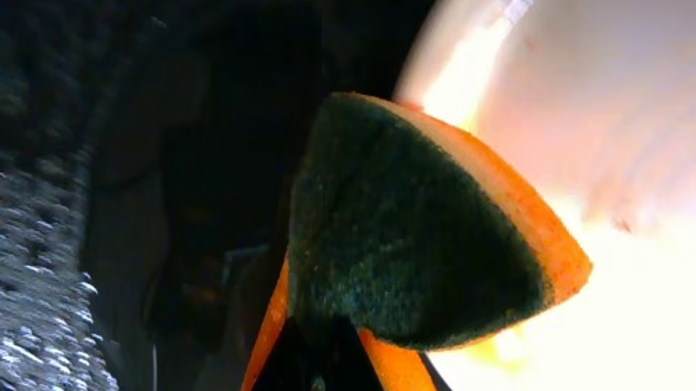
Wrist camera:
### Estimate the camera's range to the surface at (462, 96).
It's roughly 11.3 cm from the lens.

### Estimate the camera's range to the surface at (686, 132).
It's roughly 12.5 cm from the lens.

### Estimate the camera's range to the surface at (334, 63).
It's roughly 11.1 cm from the lens.

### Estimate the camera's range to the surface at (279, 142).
It's roughly 11.5 cm from the lens.

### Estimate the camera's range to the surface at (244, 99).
It's roughly 11.0 cm from the lens.

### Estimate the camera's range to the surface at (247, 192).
It's roughly 11.8 cm from the lens.

